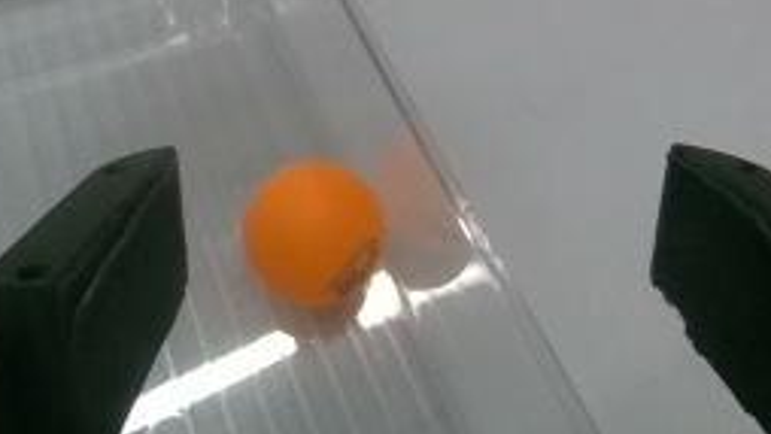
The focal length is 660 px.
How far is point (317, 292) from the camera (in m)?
0.179
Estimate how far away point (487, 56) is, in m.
0.254
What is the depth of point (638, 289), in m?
0.214
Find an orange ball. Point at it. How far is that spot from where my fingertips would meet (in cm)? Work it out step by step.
Where the fingertips would meet: pixel (411, 189), depth ≈ 11.4 cm
Orange ball: pixel (314, 232), depth ≈ 17.4 cm
Forward = object depth − fingertip depth = 17.4 − 11.4 = 6.0 cm
Right of the fingertips ≈ -2.1 cm
Down from the fingertips ≈ 1.5 cm
Total distance = √(forward² + right² + down²) = √(6.0² + (-2.1)² + 1.5²) = 6.5 cm
